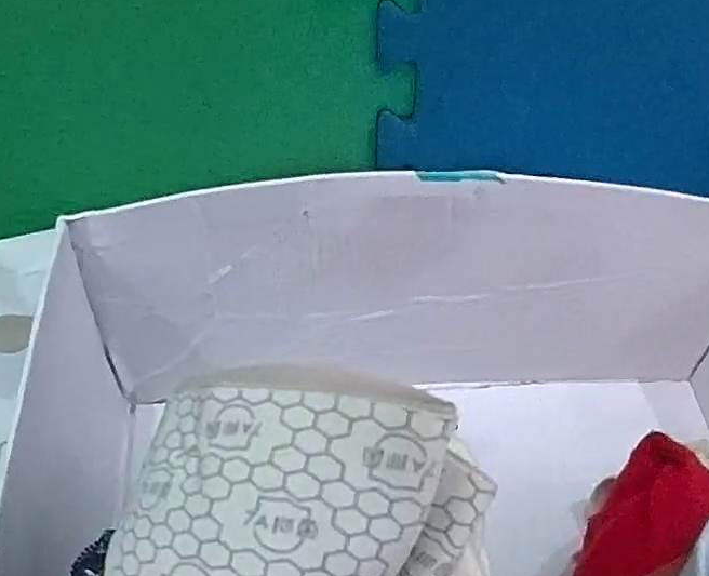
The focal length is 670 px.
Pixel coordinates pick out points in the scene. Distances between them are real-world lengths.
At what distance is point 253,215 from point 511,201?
3.71 inches

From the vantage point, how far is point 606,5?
1.228ft

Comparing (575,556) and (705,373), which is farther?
(705,373)

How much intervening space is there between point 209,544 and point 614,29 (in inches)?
16.10

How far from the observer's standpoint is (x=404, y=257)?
0.839 ft

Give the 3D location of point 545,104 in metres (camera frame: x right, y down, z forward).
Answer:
(0.128, -0.127, 0.419)

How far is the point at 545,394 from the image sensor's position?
0.31 metres

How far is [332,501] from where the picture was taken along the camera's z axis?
0.329 ft

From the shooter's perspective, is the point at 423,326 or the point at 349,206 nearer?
the point at 349,206

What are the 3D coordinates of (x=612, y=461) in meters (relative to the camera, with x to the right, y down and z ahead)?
(0.122, 0.071, 0.285)

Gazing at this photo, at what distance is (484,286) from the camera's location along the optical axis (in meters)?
0.27

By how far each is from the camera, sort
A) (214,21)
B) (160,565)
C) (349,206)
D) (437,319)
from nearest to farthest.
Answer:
(160,565) < (349,206) < (437,319) < (214,21)

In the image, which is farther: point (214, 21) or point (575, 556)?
point (214, 21)

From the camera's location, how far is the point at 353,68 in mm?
390

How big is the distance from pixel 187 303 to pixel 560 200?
149 mm

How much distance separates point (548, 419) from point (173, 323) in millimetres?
174

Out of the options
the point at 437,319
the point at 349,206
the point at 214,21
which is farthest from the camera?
the point at 214,21

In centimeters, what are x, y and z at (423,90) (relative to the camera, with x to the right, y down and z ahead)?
(4.6, -12.5, 40.4)

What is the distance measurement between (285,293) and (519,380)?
0.405ft

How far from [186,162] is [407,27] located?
161 mm

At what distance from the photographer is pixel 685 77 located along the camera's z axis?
1.345 feet

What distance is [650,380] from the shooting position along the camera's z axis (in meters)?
0.32

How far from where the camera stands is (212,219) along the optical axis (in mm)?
232
